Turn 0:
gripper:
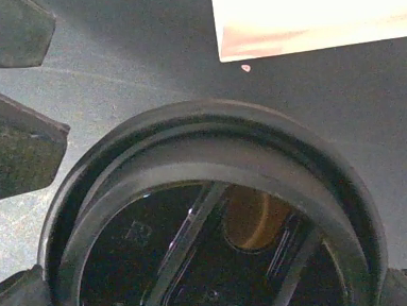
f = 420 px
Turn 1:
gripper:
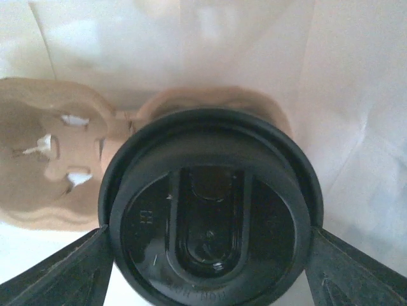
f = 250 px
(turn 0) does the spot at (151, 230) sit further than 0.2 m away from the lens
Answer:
No.
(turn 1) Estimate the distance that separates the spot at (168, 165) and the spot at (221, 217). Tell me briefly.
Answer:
About 0.027 m, straight-line.
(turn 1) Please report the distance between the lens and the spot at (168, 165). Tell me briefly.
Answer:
That's 0.081 m.
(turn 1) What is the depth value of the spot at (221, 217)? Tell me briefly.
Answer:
Maybe 0.089 m.
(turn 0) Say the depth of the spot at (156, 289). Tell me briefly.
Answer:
It's 0.094 m away.
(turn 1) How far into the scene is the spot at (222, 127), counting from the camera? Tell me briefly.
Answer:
Depth: 0.095 m.
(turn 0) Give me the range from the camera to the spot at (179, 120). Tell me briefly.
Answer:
0.100 m, roughly.
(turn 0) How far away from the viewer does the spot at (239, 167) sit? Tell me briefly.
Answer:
Maybe 0.086 m.
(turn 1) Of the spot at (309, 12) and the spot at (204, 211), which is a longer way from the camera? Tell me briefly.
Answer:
I think the spot at (309, 12).
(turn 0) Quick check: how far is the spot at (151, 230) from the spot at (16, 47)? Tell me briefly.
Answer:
Around 0.067 m.
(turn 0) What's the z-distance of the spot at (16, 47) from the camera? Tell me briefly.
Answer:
Roughly 0.117 m.
